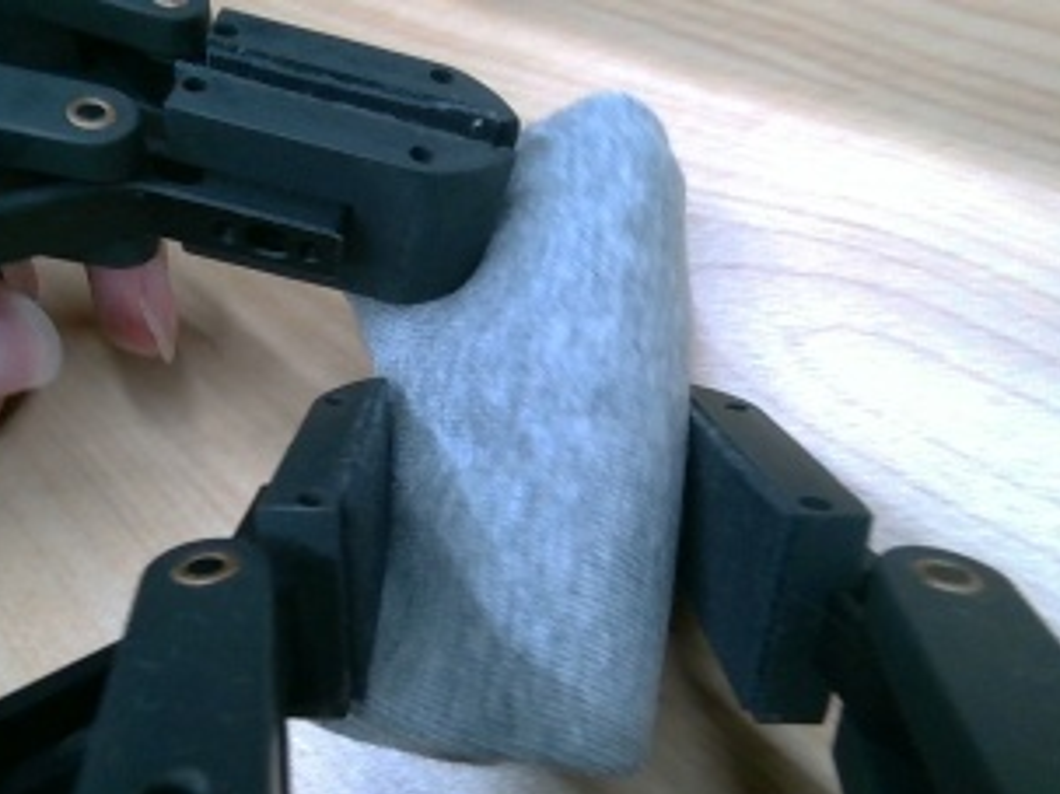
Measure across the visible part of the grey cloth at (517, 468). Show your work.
Physical size: about 7.2 cm
Edges: (508, 758), (528, 132)
Apparent size = sqrt((528 - 508)^2 + (758 - 132)^2) = 626 px
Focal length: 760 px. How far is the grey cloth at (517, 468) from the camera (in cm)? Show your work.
Depth = focal length * physical size / apparent size = 760 * 7.2 / 626 = 8.7 cm
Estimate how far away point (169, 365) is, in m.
0.155
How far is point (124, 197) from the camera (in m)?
0.088
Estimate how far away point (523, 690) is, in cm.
7.3
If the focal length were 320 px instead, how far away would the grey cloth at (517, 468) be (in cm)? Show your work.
Depth = focal length * physical size / apparent size = 320 * 7.2 / 626 = 3.7 cm
